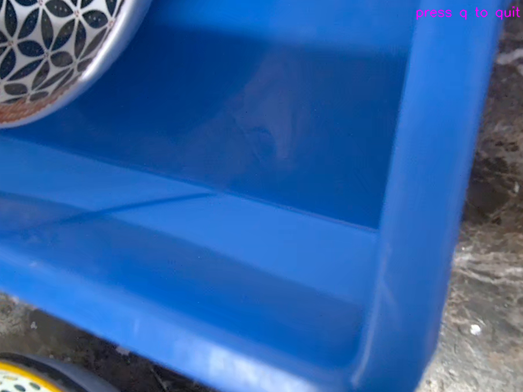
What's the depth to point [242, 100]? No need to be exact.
Maybe 7 inches.
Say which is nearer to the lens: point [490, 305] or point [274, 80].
Point [490, 305].
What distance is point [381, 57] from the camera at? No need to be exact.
I'd say 6 inches.
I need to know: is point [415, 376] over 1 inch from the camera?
yes
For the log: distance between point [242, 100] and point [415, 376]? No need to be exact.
Estimated: 5 inches.
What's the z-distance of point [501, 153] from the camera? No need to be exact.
About 5 inches from the camera.
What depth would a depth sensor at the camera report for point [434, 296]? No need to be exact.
Depth: 2 inches.
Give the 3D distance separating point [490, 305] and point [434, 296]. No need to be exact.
My estimate is 4 inches.
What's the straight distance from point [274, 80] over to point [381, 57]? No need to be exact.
Around 2 inches.
